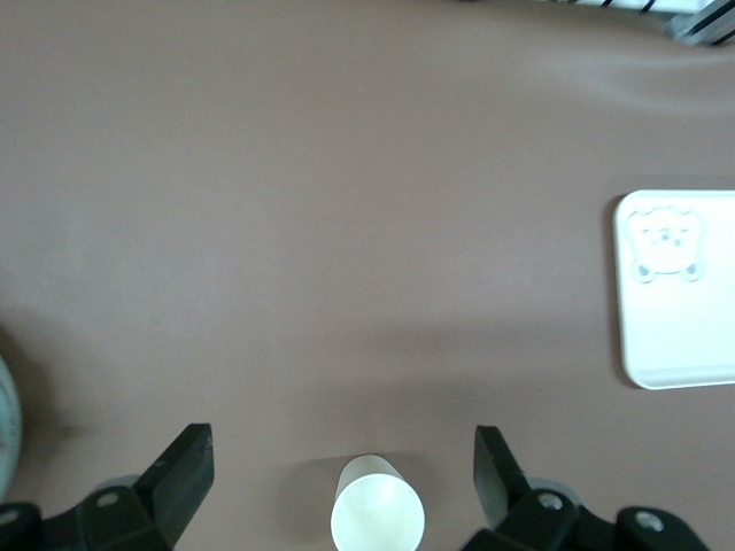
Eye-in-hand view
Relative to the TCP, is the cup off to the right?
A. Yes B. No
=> A
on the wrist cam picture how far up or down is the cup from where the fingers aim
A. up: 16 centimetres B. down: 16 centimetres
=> B
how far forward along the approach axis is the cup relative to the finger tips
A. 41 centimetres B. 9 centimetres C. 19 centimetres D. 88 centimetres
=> C
